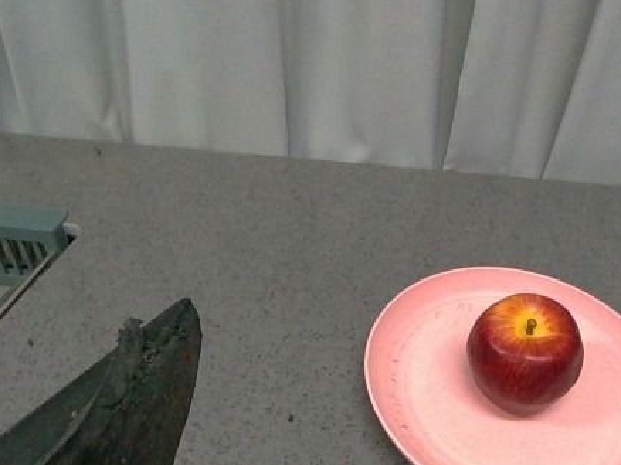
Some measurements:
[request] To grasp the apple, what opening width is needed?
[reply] 0.080 m
